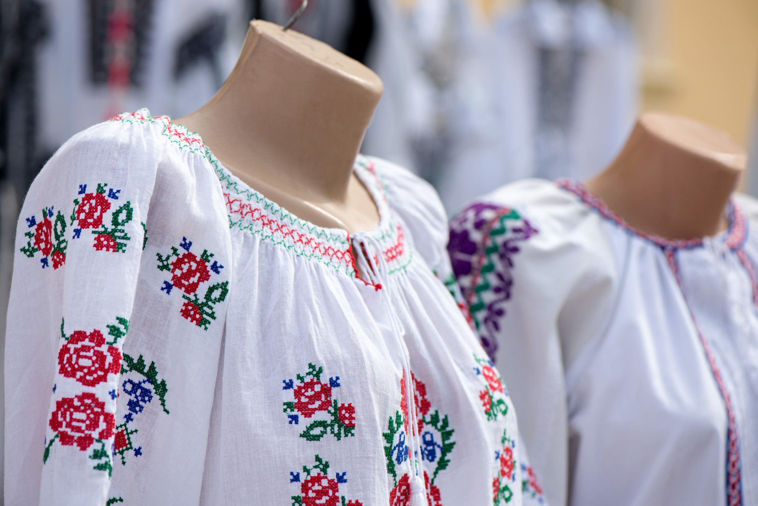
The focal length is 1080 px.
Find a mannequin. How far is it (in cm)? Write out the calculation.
Position in the image: (294, 125)
Edges: (250, 22), (353, 231)
Size in pixels = sqrt((353 - 250)^2 + (231 - 22)^2) = 233 px
Real size: about 19.0 cm
Depth = focal length * real size / size in pixels = 1080 * 19.0 / 233 = 88.1 cm
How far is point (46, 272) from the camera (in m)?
0.768
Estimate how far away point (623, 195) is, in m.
1.163
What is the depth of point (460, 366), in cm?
91.5
